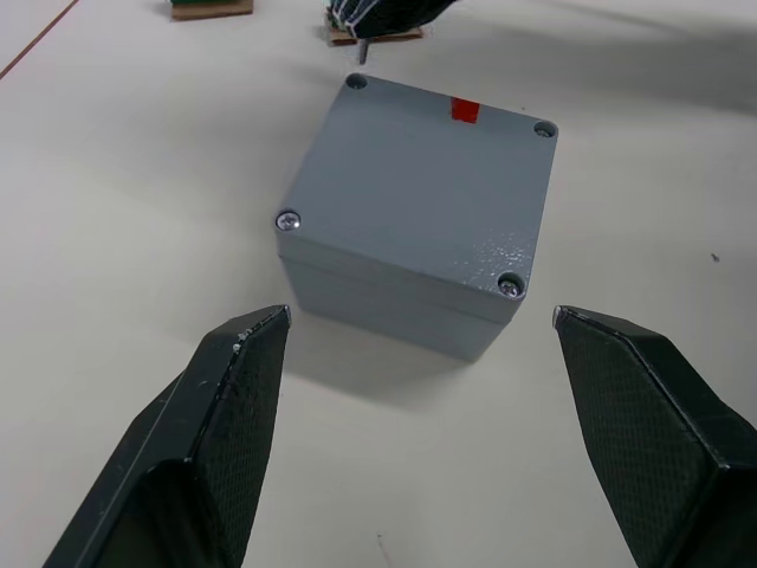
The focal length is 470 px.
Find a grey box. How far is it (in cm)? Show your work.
Position in the image: (415, 213)
Endpoints: (291, 185), (535, 247)
Span in the image = √((535 − 291)² + (247 − 185)²) = 252 px
Physical span ≈ 7.6 cm
Distance from the camera = focal length × physical span / span in the image = 470 × 7.6 / 252 = 14.2 cm
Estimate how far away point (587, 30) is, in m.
0.288
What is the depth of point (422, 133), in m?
0.157
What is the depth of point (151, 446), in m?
0.055
